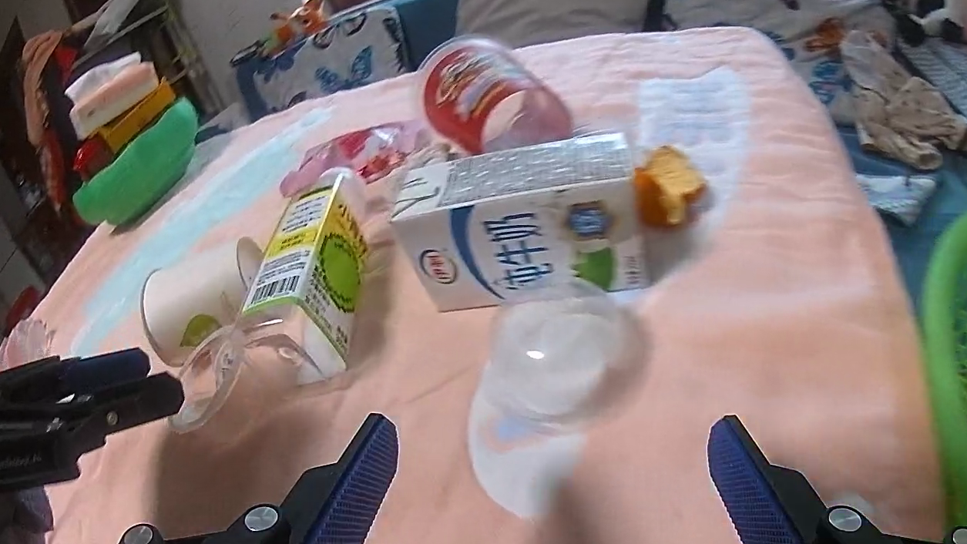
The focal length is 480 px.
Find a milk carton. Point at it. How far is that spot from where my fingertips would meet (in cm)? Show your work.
Where the fingertips would meet: at (556, 425), depth ~ 12.9 cm
Milk carton: at (486, 227), depth ~ 19.9 cm
Forward = object depth - fingertip depth = 19.9 - 12.9 = 7.0 cm
Right of the fingertips ~ -2.9 cm
Down from the fingertips ~ -6.5 cm
Straight-line distance = sqrt(forward**2 + right**2 + down**2) = sqrt(7.0**2 + (-2.9)**2 + (-6.5)**2) = 10.0 cm
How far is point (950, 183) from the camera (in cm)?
63.4
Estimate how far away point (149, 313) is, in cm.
21.9
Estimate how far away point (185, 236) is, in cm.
41.9
